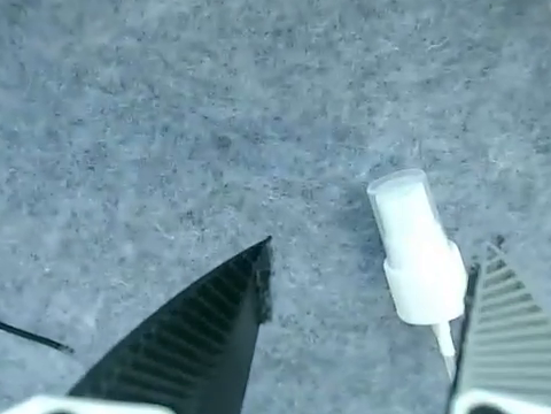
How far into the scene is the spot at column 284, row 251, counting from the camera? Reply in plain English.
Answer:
About 165 millimetres from the camera.
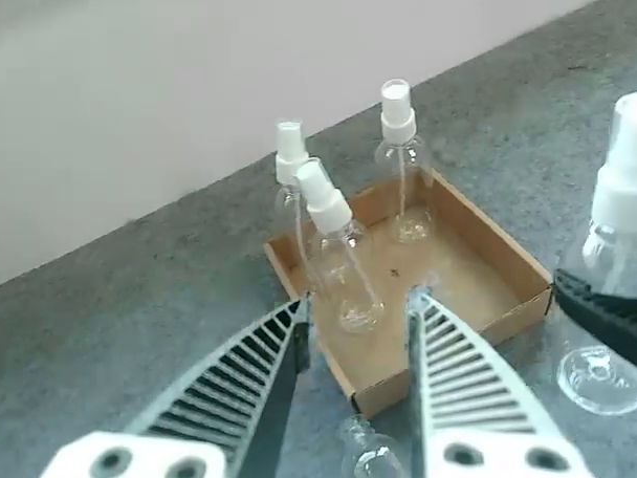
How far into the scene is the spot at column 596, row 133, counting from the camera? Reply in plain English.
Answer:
About 421 millimetres from the camera.
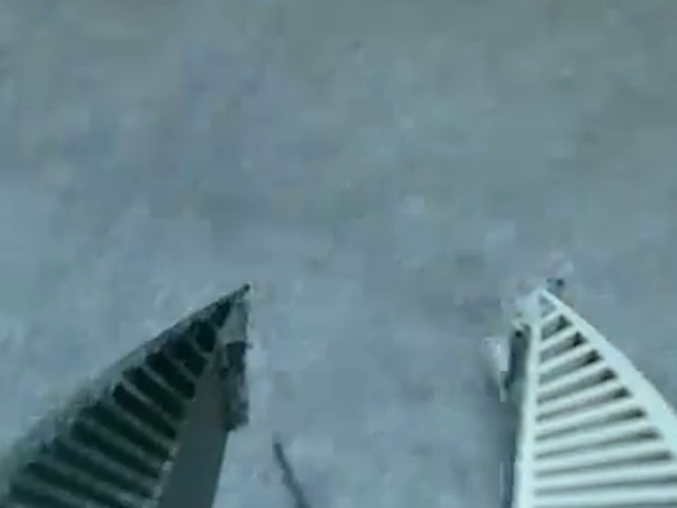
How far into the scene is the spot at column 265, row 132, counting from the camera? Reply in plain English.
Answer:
About 277 millimetres from the camera.
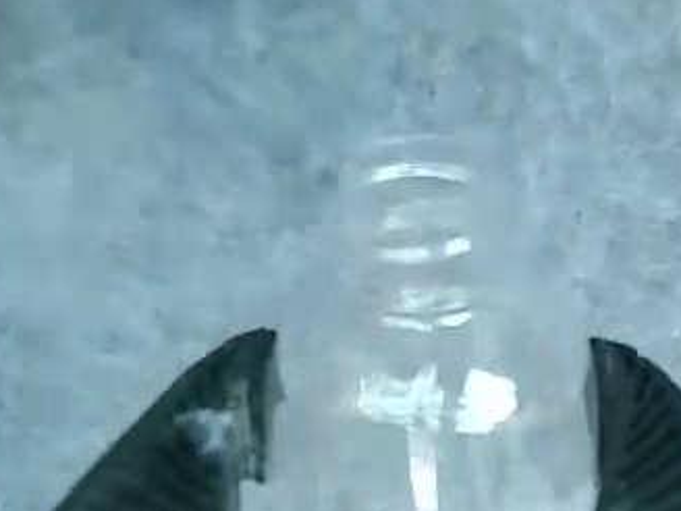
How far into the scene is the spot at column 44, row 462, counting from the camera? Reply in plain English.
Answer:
About 223 millimetres from the camera.
